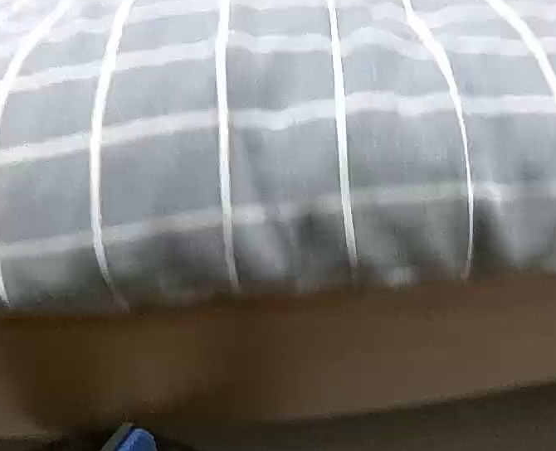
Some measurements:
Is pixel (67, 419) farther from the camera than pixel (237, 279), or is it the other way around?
Pixel (67, 419)
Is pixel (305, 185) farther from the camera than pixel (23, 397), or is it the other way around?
Pixel (23, 397)
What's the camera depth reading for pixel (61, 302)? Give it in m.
Roughly 0.195 m
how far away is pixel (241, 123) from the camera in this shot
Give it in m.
Roughly 0.187 m
